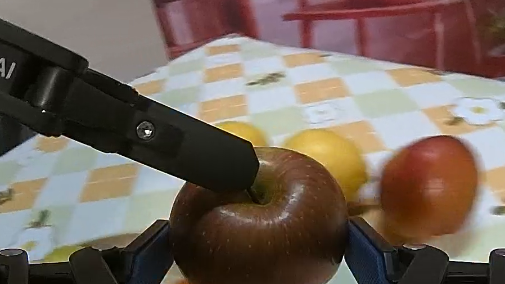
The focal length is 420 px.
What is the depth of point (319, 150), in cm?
27.0
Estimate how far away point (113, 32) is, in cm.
119.5
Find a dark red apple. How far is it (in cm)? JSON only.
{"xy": [248, 256], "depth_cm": 12.1}
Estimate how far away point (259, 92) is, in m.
0.482
